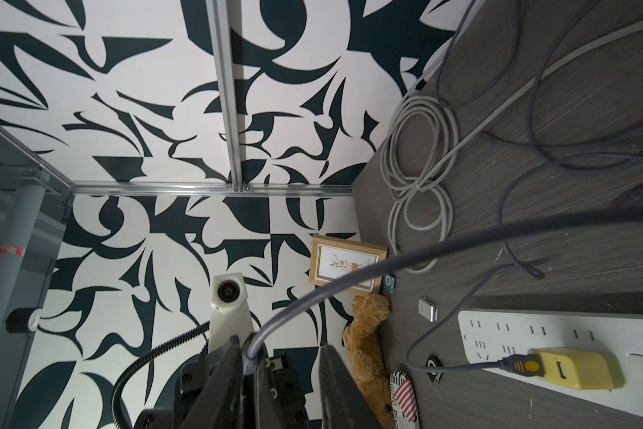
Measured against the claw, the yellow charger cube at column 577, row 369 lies right.
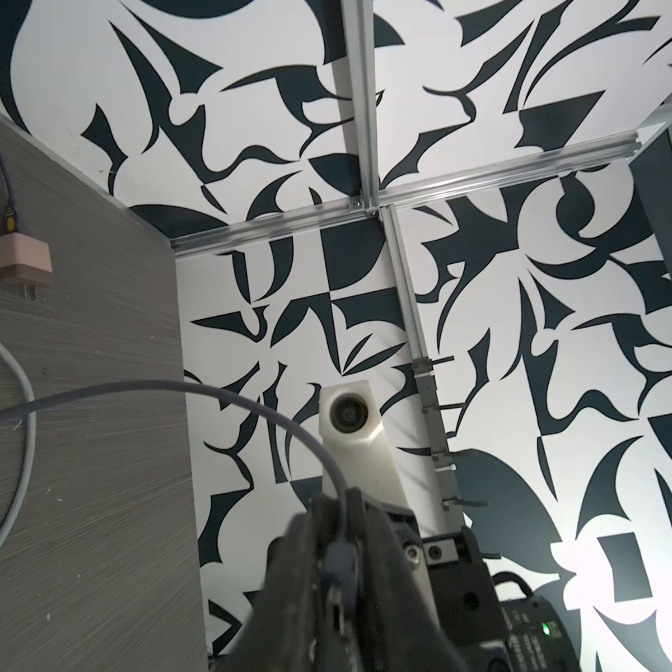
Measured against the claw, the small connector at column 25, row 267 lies left.
